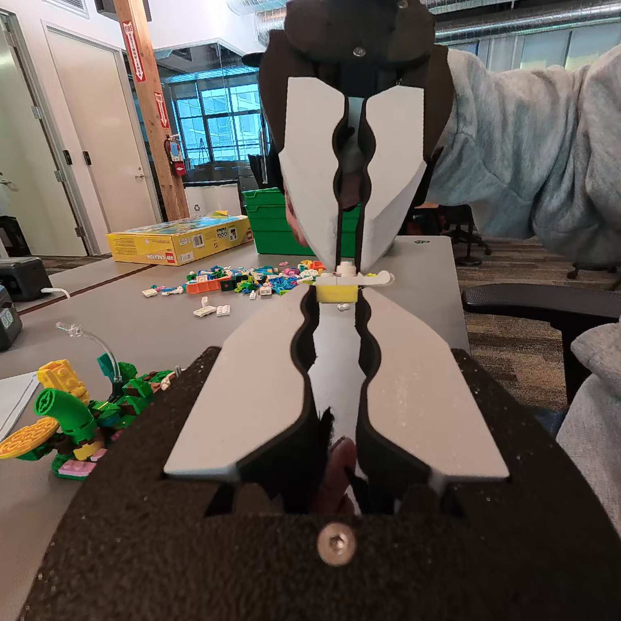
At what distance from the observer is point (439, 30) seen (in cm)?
469.9

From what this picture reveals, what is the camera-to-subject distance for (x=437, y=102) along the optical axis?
149 mm

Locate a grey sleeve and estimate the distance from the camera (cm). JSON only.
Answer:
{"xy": [578, 134], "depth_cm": 25.5}

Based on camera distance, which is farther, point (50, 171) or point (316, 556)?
point (50, 171)

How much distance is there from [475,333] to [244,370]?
1.948 meters

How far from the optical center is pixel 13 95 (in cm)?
372.8

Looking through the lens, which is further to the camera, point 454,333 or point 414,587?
point 454,333

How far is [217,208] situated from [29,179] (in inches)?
81.83

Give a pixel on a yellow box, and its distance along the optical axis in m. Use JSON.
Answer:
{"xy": [178, 241], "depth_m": 0.673}

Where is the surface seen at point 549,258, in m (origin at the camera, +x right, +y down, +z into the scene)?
(2.288, -0.496, 2.986)

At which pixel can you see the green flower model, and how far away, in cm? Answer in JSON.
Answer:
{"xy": [68, 420], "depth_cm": 20.1}

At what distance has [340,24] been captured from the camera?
6.29 inches

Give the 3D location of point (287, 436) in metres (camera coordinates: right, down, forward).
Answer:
(-0.004, 0.027, 0.069)

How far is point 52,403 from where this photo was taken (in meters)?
0.192

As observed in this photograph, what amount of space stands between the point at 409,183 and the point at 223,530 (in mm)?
134

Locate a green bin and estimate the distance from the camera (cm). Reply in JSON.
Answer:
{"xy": [268, 228], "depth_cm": 69.6}

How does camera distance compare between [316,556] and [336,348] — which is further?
[336,348]

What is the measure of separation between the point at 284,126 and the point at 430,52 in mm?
82

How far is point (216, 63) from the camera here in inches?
198.22

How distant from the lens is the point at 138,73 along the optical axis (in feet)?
10.822

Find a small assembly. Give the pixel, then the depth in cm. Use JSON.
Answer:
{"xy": [336, 291], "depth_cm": 12.5}

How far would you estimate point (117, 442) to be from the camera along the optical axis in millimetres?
71

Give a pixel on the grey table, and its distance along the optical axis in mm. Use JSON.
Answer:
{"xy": [132, 326], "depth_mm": 420}
